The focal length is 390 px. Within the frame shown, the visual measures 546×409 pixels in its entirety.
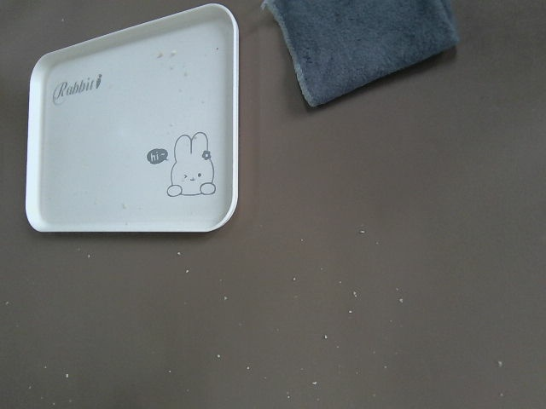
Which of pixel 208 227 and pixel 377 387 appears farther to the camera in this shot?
pixel 208 227

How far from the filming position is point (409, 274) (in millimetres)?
304

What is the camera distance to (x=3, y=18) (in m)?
0.559

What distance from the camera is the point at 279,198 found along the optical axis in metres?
0.356

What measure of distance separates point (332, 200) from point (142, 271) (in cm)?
22.2

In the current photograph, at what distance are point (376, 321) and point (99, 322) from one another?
31.3 centimetres

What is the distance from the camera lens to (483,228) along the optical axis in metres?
0.284

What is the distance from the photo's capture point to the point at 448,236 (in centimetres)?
29.4

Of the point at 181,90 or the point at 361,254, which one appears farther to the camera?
the point at 181,90

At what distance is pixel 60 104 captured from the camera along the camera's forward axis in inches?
19.36

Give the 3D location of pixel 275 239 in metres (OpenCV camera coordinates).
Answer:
(0.001, 0.033, 0.356)

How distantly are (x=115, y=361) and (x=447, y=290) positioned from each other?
1.154 feet

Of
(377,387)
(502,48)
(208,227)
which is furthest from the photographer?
(208,227)

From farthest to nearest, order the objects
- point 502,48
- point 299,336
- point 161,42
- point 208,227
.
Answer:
1. point 161,42
2. point 208,227
3. point 299,336
4. point 502,48

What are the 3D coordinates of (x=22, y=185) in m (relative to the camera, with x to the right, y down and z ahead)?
(-0.332, -0.024, 0.520)

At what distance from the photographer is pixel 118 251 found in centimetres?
43.9

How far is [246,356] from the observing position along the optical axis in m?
0.363

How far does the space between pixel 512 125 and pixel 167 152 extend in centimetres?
31.1

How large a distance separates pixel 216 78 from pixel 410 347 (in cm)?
29.8

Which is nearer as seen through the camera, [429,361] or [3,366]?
[429,361]

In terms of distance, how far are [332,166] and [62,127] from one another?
35.2 cm

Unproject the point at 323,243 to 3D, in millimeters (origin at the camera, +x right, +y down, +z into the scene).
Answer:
(42, 34, 336)

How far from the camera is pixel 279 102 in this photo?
1.183ft
